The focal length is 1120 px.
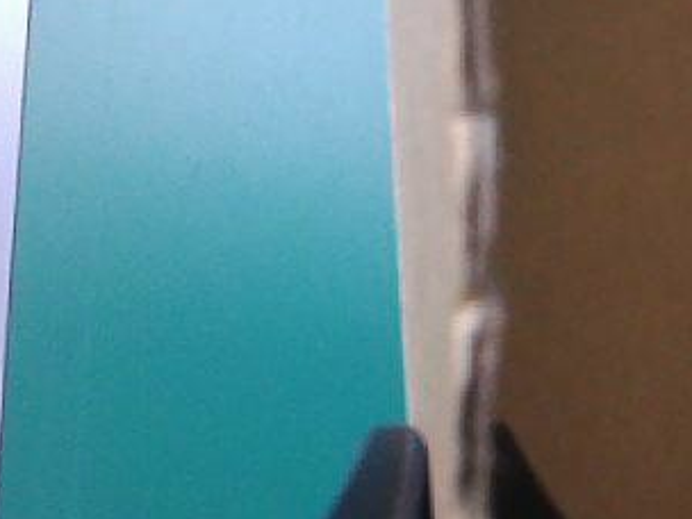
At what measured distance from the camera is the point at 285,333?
423 mm

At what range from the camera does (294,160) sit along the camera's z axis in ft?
1.37

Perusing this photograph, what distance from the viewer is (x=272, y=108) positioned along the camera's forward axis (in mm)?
423

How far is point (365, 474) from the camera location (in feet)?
0.34

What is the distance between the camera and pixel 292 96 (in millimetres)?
417
